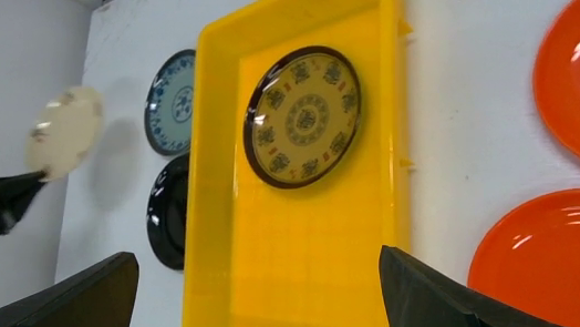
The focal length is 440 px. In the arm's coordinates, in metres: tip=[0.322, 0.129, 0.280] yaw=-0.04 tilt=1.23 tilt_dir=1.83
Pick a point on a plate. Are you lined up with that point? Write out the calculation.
Plate: at (579, 67)
Spot straight below the gripper: (479, 286)
Gap right in the image: about 0.089 m
Gap up in the image: about 0.150 m
Image right, in the arm's axes = (cos(yaw), sin(yaw)) = (cos(-0.04), sin(-0.04)) = (0.999, -0.040)
Image up, in the arm's axes = (-sin(yaw), cos(yaw)) = (0.040, 0.999)
Move = gap right * image right + gap up * image up = 0.089 * (0.999, -0.040) + 0.150 * (0.040, 0.999) = (0.095, 0.146) m
Goal = tip + move = (0.322, 0.129) + (0.095, 0.146) = (0.417, 0.275) m
Distance to move = sqrt(0.095^2 + 0.146^2) = 0.174 m
Lined up (within 0.02 m)? 0.174 >= 0.02, so no
